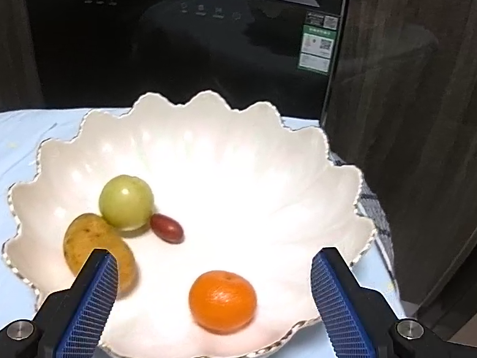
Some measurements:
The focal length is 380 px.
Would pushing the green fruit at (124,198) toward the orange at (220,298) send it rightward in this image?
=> yes
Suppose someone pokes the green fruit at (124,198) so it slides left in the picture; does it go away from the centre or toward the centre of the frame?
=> away from the centre
